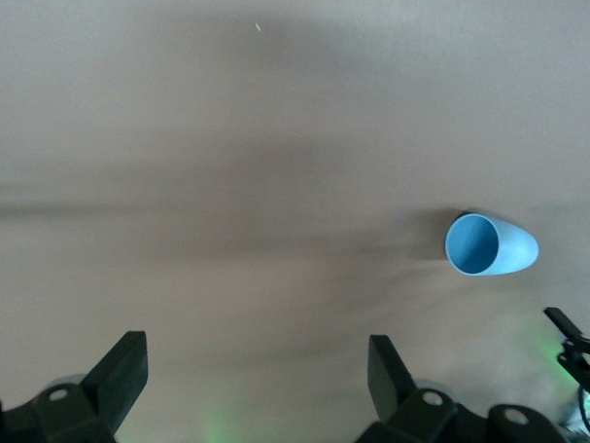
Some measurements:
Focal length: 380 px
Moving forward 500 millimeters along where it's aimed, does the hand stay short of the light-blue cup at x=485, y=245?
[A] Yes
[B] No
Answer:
[B] No
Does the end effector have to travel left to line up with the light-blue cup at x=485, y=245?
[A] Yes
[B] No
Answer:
[B] No
